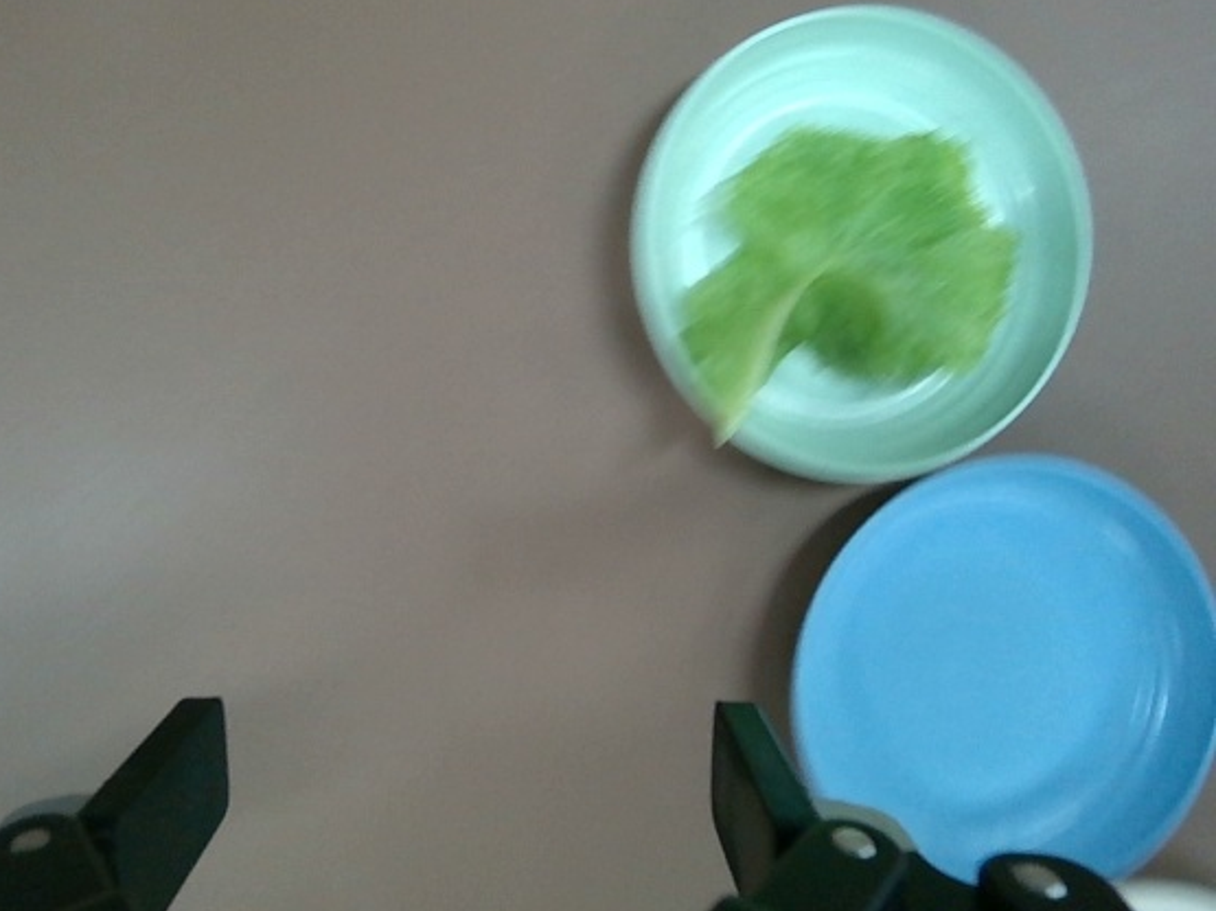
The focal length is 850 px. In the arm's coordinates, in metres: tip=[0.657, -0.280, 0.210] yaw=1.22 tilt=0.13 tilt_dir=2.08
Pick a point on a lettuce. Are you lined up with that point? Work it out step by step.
Lettuce: pixel (844, 279)
Going straight down, the gripper lands at: (461, 578)
Error right in the picture ~ 0.164 m
Error up in the picture ~ 0.124 m
Picture right, in the arm's axes = (cos(yaw), sin(yaw)) = (cos(1.22), sin(1.22)) = (0.344, 0.939)
Picture up, in the arm's axes = (-sin(yaw), cos(yaw)) = (-0.939, 0.344)
Move = error right * picture right + error up * picture up = 0.164 * (0.344, 0.939) + 0.124 * (-0.939, 0.344) = (-0.060, 0.197) m
Target = tip + move = (0.657, -0.280) + (-0.060, 0.197) = (0.597, -0.083) m
Length of the move = sqrt((-0.060)**2 + 0.197**2) = 0.206 m
Lined up (within 0.02 m)? 0.206 >= 0.02, so no
